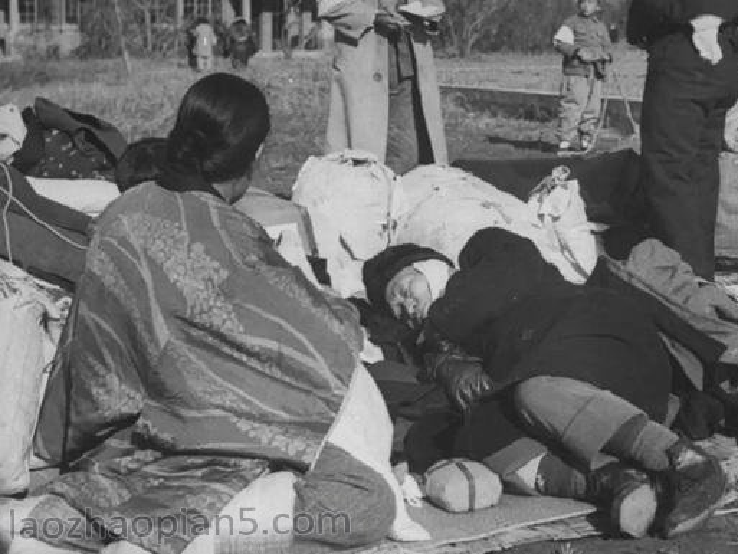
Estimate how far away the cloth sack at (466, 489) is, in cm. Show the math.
Edges: (420, 487), (502, 487)
Physical size ≈ 21.4 cm
Size in the image = 502 - 420 = 82 px
Focal length ≈ 1380 px
Distance = focal length · physical size / size in the image = 1380 · 21.4 / 82 = 360.1 cm
